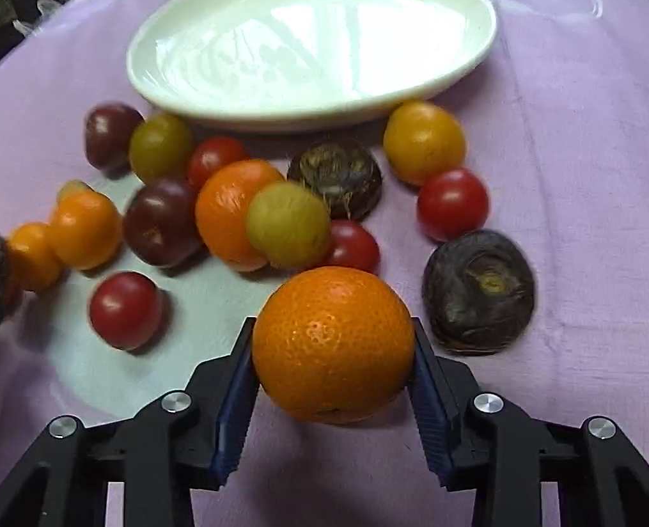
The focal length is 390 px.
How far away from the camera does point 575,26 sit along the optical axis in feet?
0.75

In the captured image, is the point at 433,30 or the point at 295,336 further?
the point at 433,30

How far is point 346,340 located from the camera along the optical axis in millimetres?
92

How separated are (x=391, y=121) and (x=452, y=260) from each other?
0.07m

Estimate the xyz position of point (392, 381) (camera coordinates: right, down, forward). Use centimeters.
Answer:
(1.7, 3.0, 9.5)

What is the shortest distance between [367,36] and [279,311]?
23.0cm

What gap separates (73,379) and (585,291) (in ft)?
0.74

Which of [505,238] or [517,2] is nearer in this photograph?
[505,238]

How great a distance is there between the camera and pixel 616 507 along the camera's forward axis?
4.3 cm

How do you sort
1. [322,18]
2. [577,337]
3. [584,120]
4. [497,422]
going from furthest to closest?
1. [322,18]
2. [584,120]
3. [577,337]
4. [497,422]

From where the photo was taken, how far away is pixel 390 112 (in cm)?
17.2

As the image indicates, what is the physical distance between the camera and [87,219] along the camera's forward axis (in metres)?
0.16

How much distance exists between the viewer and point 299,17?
0.890ft

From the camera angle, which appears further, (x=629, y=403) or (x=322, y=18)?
(x=322, y=18)

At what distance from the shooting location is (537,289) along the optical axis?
142 millimetres

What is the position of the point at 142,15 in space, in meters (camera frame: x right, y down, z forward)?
(-0.207, -0.270, 0.340)

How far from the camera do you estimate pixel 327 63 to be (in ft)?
0.76

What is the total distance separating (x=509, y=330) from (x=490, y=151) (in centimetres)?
10.2

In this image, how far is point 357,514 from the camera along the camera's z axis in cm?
11.2

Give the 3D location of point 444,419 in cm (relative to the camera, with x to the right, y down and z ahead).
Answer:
(2.5, 3.3, 7.5)

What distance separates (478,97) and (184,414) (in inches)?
8.52

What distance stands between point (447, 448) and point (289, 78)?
222 mm

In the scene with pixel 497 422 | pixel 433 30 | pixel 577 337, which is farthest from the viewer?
pixel 433 30
